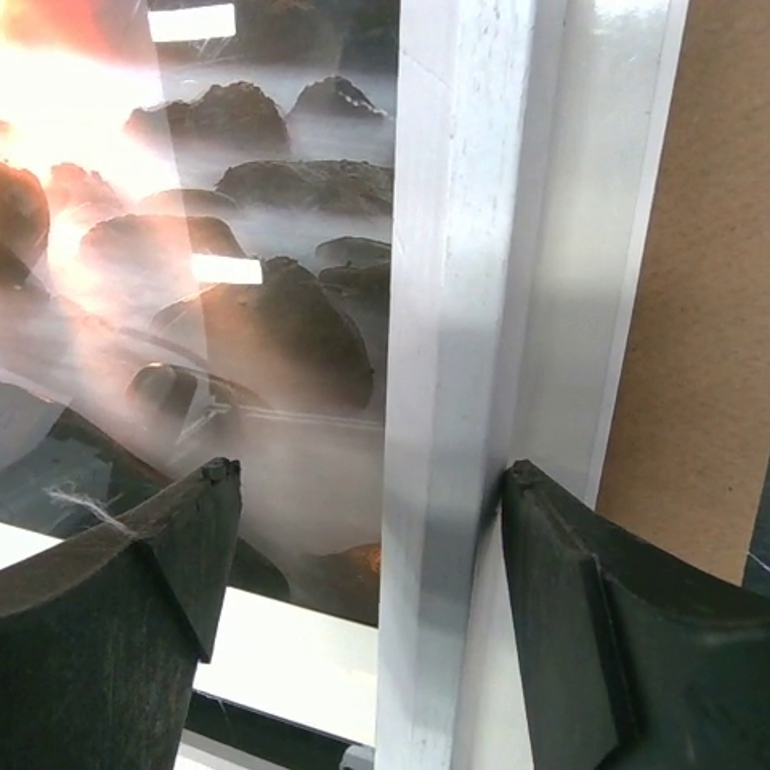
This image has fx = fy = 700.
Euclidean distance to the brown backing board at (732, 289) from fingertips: 3.2 in
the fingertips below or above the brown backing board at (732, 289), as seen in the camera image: below
